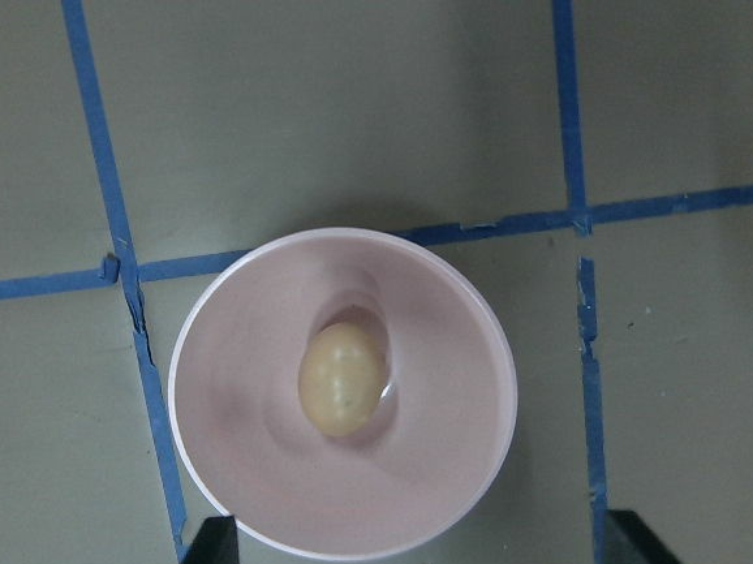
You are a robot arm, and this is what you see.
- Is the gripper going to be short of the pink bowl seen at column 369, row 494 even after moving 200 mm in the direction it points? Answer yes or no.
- no
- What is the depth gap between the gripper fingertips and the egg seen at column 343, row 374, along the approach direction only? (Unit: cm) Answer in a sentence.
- The egg seen at column 343, row 374 lies ahead of the gripper tips, along the gripper axis, by 13.2 cm.
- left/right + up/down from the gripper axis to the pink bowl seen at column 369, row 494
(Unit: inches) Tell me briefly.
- You'd move 0.5 in to the left and 1.9 in down.
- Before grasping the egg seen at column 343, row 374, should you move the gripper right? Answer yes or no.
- no
